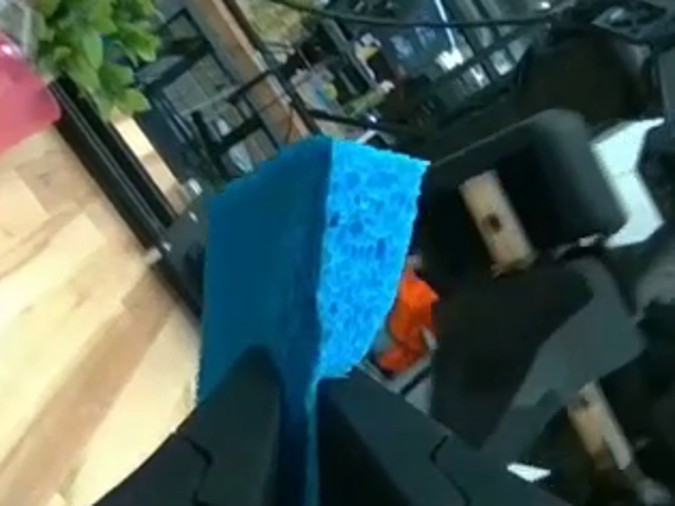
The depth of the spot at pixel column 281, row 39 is 75.1 inches.
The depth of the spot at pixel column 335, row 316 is 3.7 inches.
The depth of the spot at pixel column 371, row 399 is 3.4 inches.
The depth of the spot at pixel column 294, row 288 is 3.7 inches.
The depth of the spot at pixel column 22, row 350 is 15.6 inches.
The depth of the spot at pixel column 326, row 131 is 76.3 inches.
